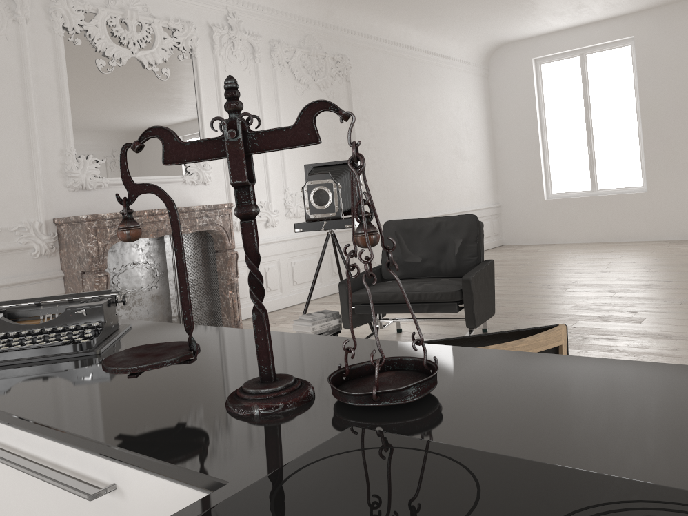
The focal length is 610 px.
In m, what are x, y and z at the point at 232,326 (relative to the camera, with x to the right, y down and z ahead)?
(-1.05, 0.65, 5.85)

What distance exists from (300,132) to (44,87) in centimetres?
480

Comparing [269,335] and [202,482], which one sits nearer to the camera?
[202,482]

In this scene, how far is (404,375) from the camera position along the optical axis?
3.01 feet

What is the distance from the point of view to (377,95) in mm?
8590

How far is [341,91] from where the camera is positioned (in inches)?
313

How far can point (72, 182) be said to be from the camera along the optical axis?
16.5 ft

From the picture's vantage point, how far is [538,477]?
23.4 inches

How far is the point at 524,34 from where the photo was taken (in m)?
10.6

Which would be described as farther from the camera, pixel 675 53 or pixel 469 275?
pixel 675 53

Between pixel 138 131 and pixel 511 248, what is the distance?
756cm

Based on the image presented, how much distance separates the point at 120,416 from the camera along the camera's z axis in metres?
0.91

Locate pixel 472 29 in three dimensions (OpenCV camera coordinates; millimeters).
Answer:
(2154, -3825, 9932)

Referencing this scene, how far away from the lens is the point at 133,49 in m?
5.48

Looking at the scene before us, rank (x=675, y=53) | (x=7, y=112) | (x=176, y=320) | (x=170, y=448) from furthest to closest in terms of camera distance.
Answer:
1. (x=675, y=53)
2. (x=176, y=320)
3. (x=7, y=112)
4. (x=170, y=448)

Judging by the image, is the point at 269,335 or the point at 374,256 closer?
the point at 269,335

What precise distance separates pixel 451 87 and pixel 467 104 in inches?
24.2

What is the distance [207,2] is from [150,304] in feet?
10.3

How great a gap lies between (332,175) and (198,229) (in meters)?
1.34

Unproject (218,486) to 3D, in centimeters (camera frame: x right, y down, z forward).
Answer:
(-13, 24, 67)

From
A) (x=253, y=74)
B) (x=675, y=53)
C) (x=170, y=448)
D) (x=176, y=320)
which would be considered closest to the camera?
(x=170, y=448)

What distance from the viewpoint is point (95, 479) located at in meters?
0.83

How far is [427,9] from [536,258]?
4085 millimetres
